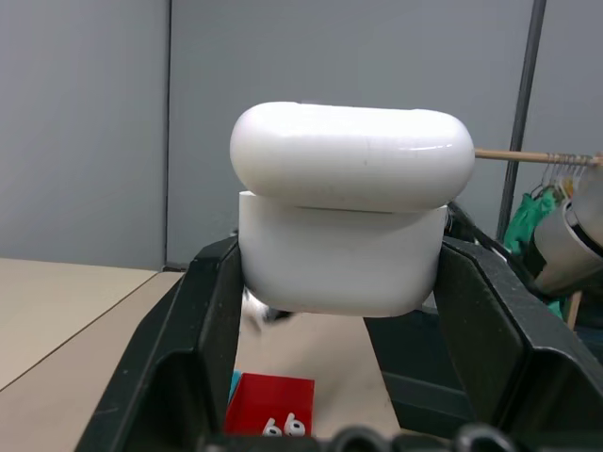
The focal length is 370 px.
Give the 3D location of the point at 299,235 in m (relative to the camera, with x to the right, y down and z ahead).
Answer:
(-0.001, 0.002, 0.087)

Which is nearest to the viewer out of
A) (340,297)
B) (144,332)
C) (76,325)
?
(144,332)

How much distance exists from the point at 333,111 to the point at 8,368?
0.495 meters

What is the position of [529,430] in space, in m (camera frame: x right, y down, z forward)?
(0.039, 0.035, 0.063)

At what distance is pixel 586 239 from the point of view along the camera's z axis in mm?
270

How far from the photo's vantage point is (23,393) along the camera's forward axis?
36.3 cm

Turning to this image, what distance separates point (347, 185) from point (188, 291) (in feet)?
0.123

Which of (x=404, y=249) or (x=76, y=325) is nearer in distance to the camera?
(x=404, y=249)

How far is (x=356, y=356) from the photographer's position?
449 mm

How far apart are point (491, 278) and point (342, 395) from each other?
346 millimetres

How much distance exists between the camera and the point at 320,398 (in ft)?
1.207

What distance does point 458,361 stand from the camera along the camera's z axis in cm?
7.9

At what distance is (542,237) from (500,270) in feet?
0.942

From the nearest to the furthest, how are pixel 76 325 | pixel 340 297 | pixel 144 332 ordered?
pixel 144 332 → pixel 340 297 → pixel 76 325

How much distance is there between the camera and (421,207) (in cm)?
7.9

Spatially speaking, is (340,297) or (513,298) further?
(340,297)

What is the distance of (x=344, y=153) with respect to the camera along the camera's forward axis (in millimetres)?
72

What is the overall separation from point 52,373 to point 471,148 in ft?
1.569

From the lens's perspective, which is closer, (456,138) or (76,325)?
(456,138)

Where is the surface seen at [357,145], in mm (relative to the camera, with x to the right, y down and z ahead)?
(11, -16, 72)

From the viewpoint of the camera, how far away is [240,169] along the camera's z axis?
0.256 ft

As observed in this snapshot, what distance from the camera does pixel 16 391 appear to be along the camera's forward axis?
1.193 ft

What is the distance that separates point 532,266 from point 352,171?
0.313m
